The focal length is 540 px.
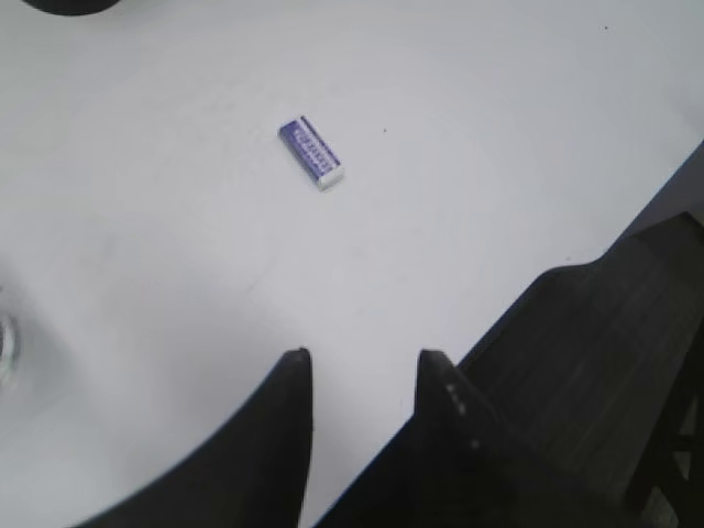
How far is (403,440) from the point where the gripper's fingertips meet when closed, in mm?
229

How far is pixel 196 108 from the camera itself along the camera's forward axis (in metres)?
0.344

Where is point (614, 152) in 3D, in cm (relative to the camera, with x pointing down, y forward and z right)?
(-7.4, 43.9, 21.1)

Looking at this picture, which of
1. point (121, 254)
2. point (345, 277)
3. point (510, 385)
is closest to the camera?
point (121, 254)

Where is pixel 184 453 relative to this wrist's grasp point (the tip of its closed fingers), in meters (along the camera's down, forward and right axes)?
(0.072, 0.159, -0.088)

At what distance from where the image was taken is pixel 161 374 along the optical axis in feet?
0.942

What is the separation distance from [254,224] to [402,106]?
0.145 metres

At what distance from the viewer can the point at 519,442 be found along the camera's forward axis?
0.270 ft

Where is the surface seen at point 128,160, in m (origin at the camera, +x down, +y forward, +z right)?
(-0.049, 0.320, -0.132)

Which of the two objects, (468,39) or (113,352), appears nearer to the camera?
(113,352)

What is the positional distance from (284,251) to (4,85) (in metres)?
0.186

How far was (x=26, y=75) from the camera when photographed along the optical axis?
32.0 centimetres

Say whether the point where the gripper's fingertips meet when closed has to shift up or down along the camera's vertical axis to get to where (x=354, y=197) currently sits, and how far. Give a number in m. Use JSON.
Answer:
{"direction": "up", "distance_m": 0.066}

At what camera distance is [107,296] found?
292 millimetres

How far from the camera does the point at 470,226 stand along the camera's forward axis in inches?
14.79

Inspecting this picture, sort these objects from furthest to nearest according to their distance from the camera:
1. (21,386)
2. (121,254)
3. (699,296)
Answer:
(699,296) → (121,254) → (21,386)

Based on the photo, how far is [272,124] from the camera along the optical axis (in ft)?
1.168

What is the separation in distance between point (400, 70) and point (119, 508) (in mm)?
381

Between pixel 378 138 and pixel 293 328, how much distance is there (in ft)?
0.485

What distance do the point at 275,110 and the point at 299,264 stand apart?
10.8 cm

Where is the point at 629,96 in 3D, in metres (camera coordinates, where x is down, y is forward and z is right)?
(-0.126, 0.466, 0.237)

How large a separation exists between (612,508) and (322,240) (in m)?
0.281

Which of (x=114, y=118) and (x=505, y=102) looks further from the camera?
(x=505, y=102)

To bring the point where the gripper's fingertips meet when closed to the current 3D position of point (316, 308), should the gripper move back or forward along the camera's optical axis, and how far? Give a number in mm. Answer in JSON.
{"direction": "forward", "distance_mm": 204}

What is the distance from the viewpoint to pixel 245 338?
0.306m

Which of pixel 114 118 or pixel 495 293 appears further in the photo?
pixel 495 293

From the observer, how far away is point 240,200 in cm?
33.2
